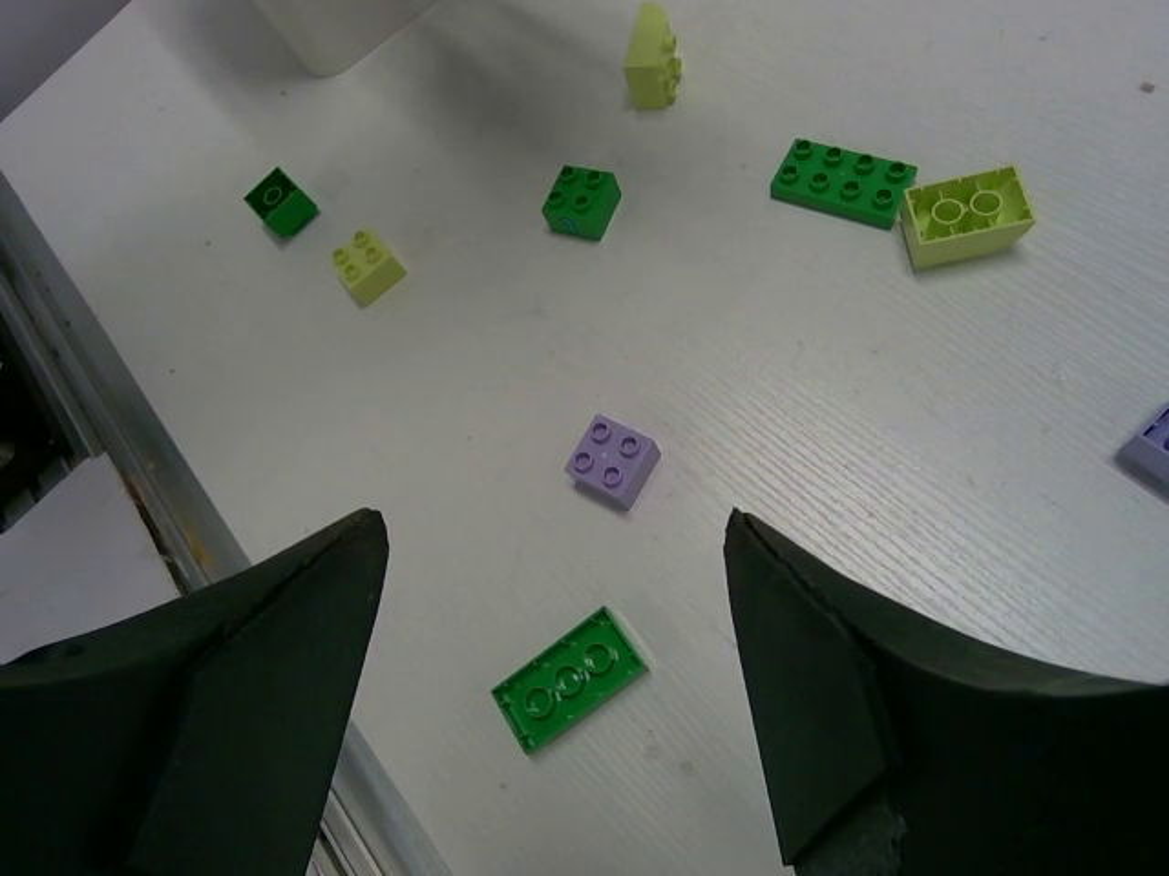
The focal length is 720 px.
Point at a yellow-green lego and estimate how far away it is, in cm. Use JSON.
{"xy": [963, 218], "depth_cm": 31.8}
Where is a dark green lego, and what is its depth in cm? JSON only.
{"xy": [846, 183], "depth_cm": 35.0}
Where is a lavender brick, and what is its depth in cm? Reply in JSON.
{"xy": [614, 457], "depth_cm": 32.9}
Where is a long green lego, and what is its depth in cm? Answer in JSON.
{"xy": [545, 698], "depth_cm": 31.2}
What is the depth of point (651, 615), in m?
0.318
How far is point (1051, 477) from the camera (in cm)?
29.0
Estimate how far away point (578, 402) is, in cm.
36.5
